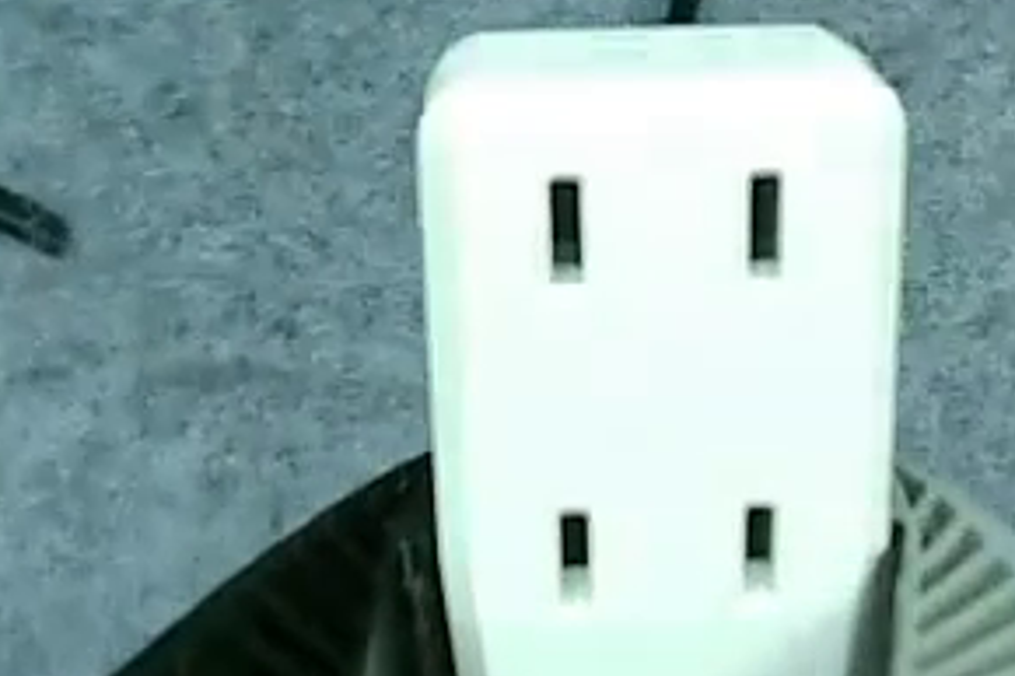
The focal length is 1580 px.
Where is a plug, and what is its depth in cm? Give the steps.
Position in the image: (656, 204)
Edge pixels: (435, 423), (890, 423)
Apparent size = 890 - 435 = 455 px
Actual size ≈ 3.2 cm
Distance = focal length · actual size / apparent size = 1580 · 3.2 / 455 = 11.1 cm
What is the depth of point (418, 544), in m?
0.121
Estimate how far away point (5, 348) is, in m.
0.210
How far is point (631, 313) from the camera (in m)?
0.109
